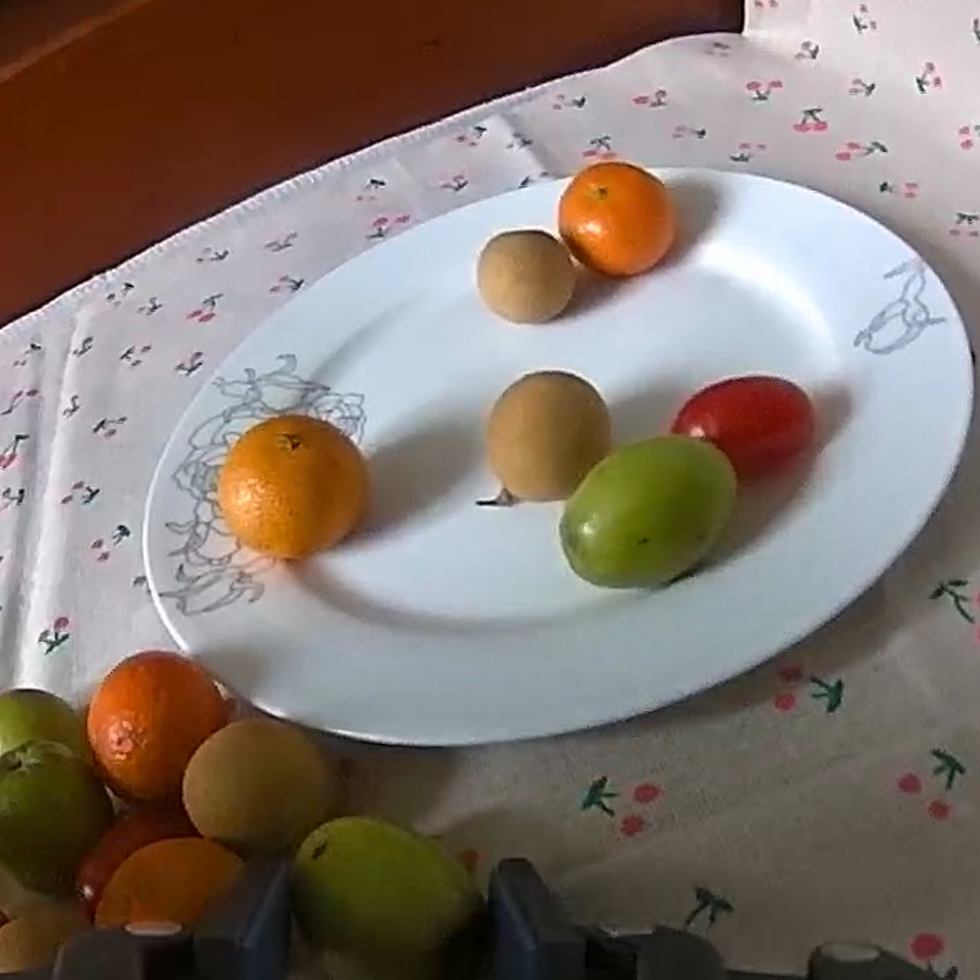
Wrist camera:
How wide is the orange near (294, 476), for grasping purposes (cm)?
I'd estimate 3.4cm.
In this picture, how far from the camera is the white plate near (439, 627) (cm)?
Looks like 21.2cm.
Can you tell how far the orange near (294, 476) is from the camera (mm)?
The orange near (294, 476) sits about 225mm away.
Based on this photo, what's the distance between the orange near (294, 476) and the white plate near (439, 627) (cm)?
About 4.8cm apart.
